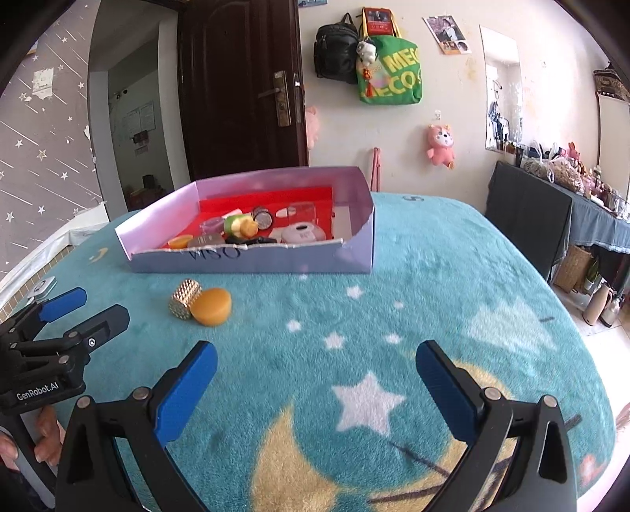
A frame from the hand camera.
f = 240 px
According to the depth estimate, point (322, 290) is 21.9 cm from the camera.
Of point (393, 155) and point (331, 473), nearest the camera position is point (331, 473).
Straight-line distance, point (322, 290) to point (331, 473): 15.4 cm.
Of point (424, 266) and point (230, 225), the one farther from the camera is point (230, 225).
